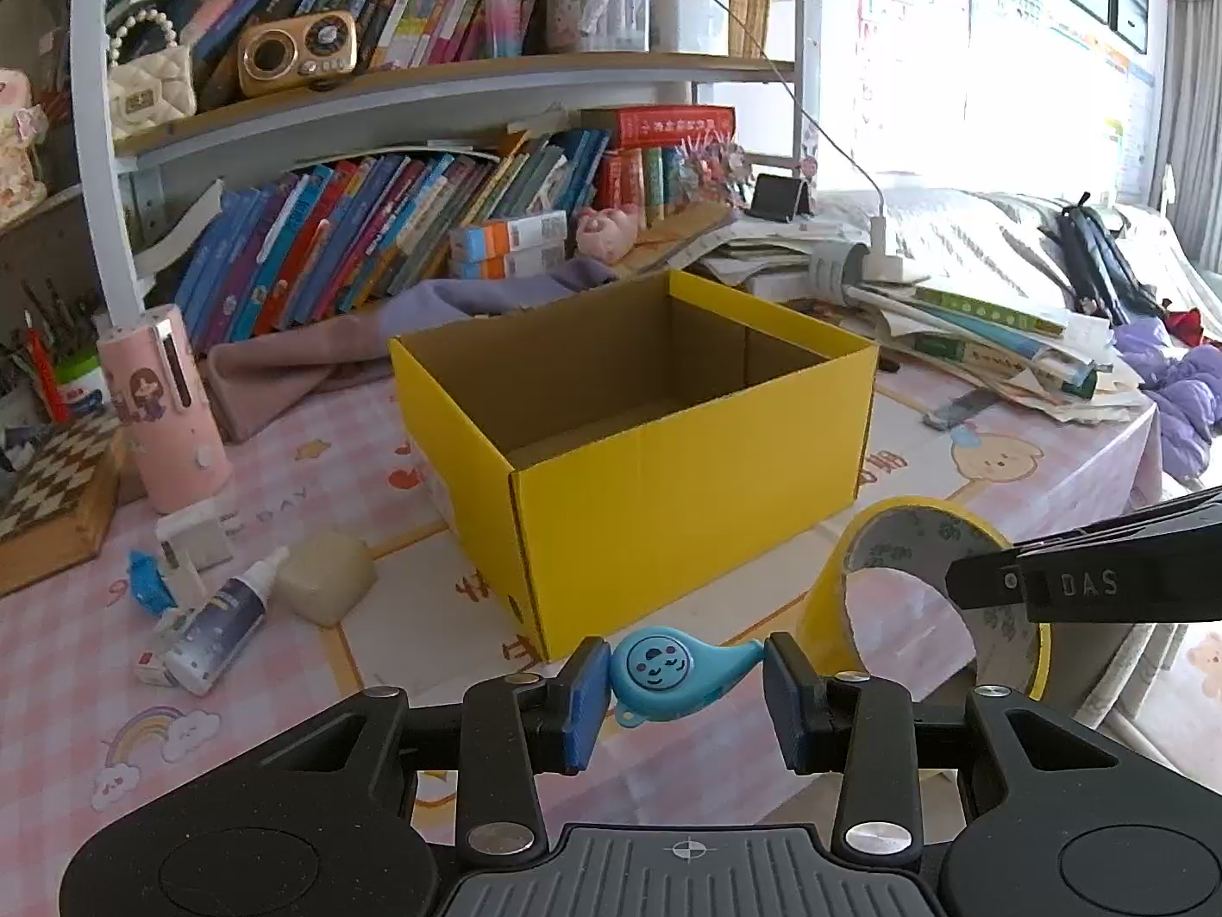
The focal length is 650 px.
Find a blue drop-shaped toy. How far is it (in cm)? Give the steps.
Position in the image: (673, 668)
Edges: (682, 632), (693, 714)
Apparent span = sqrt((693 - 682)^2 + (714 - 632)^2) = 83 px
Actual span ≈ 2.0 cm
Distance from the camera = focal length * actual span / apparent span = 650 * 2.0 / 83 = 15.7 cm
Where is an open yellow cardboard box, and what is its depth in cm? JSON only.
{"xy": [682, 495], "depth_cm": 32.5}
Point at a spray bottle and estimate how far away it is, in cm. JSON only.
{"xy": [221, 624], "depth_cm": 29.5}
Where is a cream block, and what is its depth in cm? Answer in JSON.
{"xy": [329, 577], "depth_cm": 33.7}
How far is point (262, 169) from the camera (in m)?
0.683
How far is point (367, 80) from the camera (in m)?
0.528
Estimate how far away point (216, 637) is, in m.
0.290
